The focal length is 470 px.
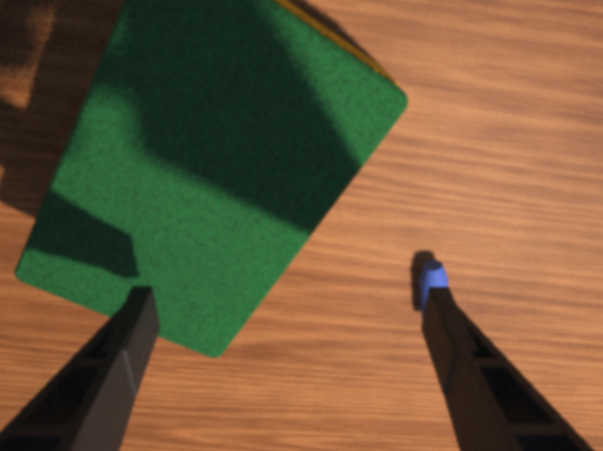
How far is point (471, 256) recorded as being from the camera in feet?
0.596

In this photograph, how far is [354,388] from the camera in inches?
8.52

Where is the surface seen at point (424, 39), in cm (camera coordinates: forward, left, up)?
(14.1, -3.6, 5.5)

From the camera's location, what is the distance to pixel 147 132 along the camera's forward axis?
120 millimetres

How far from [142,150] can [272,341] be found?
107 millimetres

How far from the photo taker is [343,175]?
12.8 centimetres

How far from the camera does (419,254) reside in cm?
18.0

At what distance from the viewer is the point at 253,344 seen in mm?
200

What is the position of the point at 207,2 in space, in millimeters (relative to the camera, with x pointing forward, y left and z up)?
(106, 21, 49)

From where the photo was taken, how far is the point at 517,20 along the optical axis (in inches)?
5.49

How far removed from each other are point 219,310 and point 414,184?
0.258 ft

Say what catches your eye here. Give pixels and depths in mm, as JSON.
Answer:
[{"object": "sponge", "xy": [204, 147], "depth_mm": 122}]

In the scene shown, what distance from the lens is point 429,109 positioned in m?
0.152
